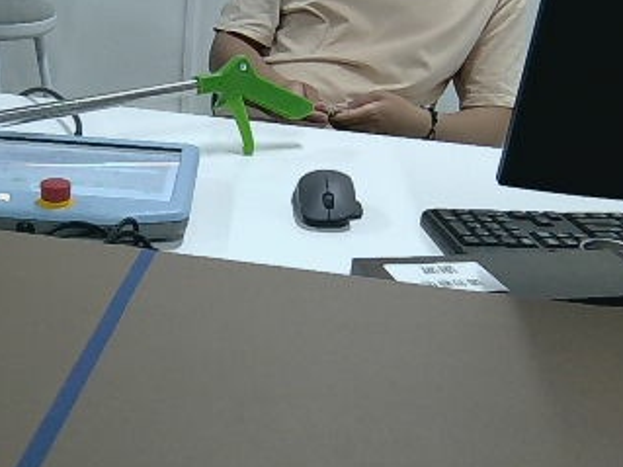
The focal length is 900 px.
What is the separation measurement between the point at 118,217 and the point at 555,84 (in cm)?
39.5

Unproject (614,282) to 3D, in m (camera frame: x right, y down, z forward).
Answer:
(0.228, 0.037, 0.712)

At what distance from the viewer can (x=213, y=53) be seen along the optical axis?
1627 millimetres

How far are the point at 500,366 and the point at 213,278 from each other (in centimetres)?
18.0

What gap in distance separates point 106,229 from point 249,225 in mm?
166

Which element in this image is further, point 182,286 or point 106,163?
point 106,163

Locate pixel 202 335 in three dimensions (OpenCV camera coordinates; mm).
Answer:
(-61, 57, 502)

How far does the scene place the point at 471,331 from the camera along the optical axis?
0.545 metres

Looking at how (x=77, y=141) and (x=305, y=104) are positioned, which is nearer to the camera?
(x=77, y=141)

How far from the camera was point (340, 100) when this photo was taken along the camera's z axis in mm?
1535

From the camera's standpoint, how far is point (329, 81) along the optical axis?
5.068 feet

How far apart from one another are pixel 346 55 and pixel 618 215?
2.202ft

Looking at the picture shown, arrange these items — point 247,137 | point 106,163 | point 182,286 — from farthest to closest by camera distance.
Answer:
point 247,137
point 106,163
point 182,286

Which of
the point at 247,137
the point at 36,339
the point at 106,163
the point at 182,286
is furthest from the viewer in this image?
the point at 247,137

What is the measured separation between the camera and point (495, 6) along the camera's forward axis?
159.3 cm

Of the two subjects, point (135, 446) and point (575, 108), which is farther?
point (575, 108)

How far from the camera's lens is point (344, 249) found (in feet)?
2.924

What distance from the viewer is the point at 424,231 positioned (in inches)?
37.55

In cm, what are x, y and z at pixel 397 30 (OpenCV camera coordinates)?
(14.5, -34.8, 156.1)

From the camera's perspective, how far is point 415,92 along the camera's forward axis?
5.154 ft

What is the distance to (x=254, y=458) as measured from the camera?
0.406m

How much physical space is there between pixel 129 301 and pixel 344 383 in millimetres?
139

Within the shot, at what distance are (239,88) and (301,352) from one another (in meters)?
0.655
